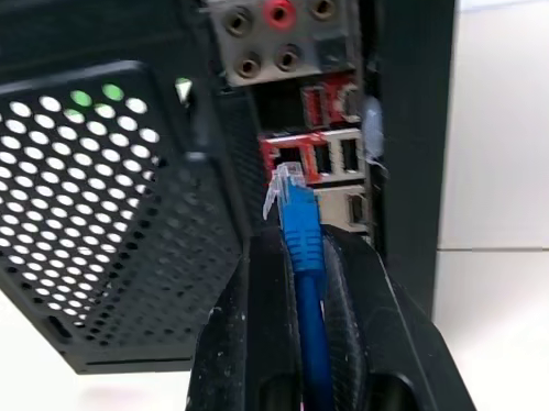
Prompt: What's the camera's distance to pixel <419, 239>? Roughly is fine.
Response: about 7 inches

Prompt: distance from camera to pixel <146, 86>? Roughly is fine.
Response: about 5 inches

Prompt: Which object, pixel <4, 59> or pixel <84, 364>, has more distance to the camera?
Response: pixel <84, 364>

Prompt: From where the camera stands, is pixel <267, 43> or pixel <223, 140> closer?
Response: pixel <267, 43>

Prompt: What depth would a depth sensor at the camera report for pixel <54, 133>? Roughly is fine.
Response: about 6 inches

